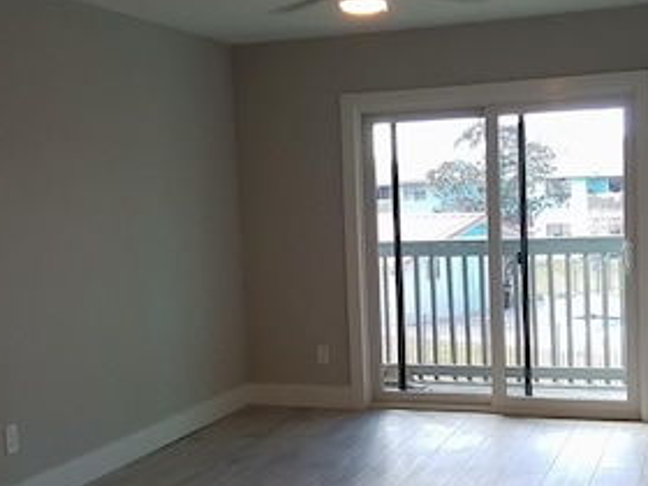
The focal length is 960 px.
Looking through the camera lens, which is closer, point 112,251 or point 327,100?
point 112,251

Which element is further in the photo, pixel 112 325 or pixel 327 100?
pixel 327 100

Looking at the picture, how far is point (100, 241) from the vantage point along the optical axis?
4861 millimetres

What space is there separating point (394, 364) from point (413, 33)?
6.80ft

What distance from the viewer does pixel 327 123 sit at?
6029mm

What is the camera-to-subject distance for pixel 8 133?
4.26 metres

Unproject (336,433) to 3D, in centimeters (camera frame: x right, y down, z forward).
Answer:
(7, 109, 547)

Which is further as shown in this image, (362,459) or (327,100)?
(327,100)

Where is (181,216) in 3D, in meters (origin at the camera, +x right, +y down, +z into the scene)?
(-0.82, -0.15, 5.61)

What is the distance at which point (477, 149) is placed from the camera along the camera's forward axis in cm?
581

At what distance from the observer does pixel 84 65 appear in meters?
4.77

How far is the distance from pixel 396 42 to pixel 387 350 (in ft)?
6.34

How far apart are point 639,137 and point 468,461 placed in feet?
6.76

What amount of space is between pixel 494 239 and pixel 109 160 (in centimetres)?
229

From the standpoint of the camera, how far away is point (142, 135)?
5227 millimetres

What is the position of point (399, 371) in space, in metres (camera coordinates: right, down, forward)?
(0.49, 0.83, 6.18)

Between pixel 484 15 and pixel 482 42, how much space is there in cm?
24

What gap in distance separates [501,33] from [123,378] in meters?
2.87

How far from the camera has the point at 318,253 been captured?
241 inches

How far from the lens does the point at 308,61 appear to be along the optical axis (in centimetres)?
604

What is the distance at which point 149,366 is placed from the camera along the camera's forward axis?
523 cm
